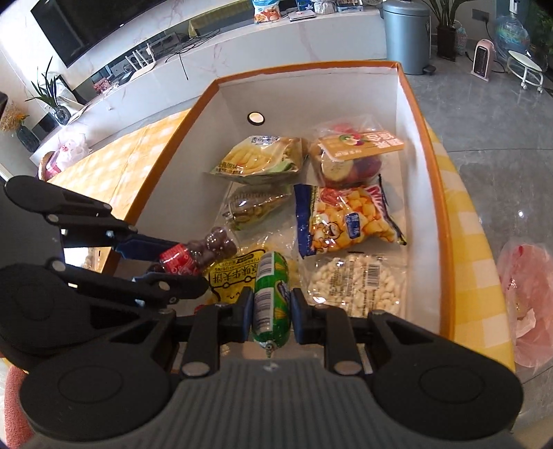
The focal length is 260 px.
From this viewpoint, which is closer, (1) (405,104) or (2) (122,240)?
(2) (122,240)

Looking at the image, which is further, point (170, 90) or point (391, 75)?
point (170, 90)

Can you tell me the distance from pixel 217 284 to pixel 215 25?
1.740 meters

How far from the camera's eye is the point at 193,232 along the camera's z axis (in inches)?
10.02

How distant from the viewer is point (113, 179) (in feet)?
1.438

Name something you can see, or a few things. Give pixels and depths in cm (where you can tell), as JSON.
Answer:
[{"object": "green sausage stick", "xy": [271, 293], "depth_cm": 12.1}, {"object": "yellow cracker bag", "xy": [230, 279], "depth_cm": 21.0}, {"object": "pink plastic bag", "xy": [525, 293]}]

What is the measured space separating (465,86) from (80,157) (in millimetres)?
2547

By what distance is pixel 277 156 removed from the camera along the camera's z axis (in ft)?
0.831

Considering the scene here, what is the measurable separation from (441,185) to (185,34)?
182.7cm

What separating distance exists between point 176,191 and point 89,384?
20.5 cm

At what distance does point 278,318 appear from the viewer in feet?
0.366

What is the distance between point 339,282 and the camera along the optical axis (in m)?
0.201

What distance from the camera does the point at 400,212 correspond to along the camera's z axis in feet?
0.784

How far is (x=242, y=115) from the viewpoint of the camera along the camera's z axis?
30.3 cm

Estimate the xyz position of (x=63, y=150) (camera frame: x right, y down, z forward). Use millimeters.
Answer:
(-1614, -633, 1419)

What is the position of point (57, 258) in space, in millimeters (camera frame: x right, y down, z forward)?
(-119, 14, 105)

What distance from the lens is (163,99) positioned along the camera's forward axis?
4.604 feet

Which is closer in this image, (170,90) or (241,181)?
(241,181)
